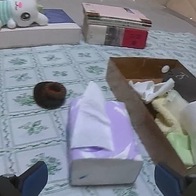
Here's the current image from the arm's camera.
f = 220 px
gripper aperture needed for the dark hair scrunchie @ x=49, y=94? Measure in centimetres. Use a full sentence. Answer: The estimated width of the dark hair scrunchie @ x=49, y=94 is 7.0 centimeters.
Based on this photo, what's the distance between the dark hair scrunchie @ x=49, y=94 and the plush bunny @ x=17, y=11? Measure in centimetres. Use a full sentence. Answer: The actual distance between the dark hair scrunchie @ x=49, y=94 and the plush bunny @ x=17, y=11 is close to 32.6 centimeters.
Next, the distance between the purple tissue pack @ x=104, y=138 and the flat white box @ x=26, y=35. Measure in centimetres. Use a full sentence. Answer: The segment joining the purple tissue pack @ x=104, y=138 and the flat white box @ x=26, y=35 has a length of 46.9 centimeters.
Which one is closer to the lens, the flat white box @ x=26, y=35 or the purple tissue pack @ x=104, y=138, in this image? Use a full sentence. Answer: Between the flat white box @ x=26, y=35 and the purple tissue pack @ x=104, y=138, the one more in the foreground is the purple tissue pack.
